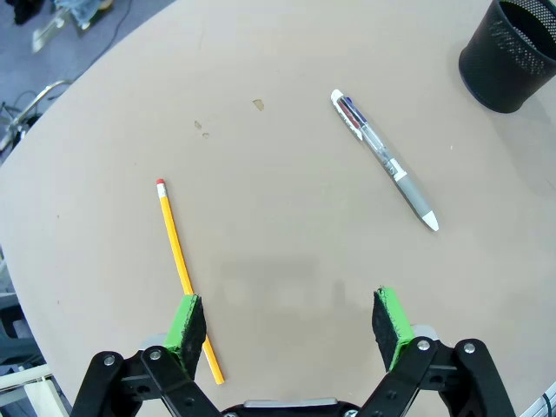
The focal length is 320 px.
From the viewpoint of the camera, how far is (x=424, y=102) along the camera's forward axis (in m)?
0.25

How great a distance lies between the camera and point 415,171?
0.792 ft

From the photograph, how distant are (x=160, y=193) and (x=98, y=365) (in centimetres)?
20.0

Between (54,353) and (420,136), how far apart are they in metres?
0.45

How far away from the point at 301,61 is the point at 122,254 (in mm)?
246

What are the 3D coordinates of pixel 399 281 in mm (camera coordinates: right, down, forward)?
(97, 55, 234)

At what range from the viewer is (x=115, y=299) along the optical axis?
10.55 inches

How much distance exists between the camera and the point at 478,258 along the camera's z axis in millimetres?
225

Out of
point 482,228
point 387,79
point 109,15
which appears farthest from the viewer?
point 109,15

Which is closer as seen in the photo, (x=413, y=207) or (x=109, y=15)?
(x=413, y=207)

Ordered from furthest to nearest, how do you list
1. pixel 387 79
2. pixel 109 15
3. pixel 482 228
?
pixel 109 15 > pixel 387 79 > pixel 482 228

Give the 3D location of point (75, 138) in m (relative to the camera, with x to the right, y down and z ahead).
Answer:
(-0.228, -0.083, 0.296)

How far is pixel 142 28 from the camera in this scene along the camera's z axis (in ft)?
0.98

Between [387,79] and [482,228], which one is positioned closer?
[482,228]

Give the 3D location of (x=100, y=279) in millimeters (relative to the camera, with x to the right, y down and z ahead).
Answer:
(-175, 66, 273)

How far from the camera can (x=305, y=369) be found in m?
0.24

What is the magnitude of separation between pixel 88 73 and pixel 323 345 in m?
0.39

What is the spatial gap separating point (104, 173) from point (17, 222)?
0.16 m

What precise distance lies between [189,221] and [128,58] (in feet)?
0.68

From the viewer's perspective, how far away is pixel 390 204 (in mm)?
242

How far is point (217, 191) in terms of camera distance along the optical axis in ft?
0.87

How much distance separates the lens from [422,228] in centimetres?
23.6
